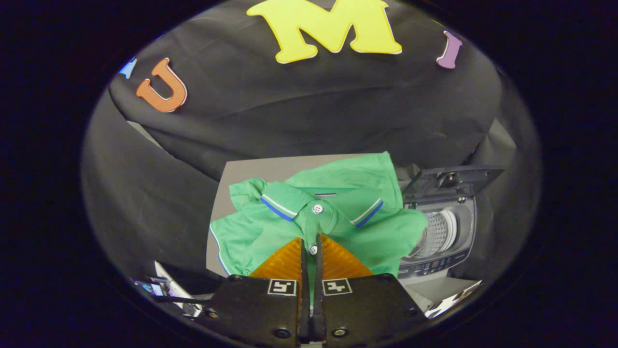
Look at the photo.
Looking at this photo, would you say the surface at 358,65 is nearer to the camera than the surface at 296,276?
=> No
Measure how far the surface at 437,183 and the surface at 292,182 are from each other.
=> 32.9 centimetres
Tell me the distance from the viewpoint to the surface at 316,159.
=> 28.5 centimetres
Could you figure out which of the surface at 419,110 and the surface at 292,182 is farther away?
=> The surface at 419,110
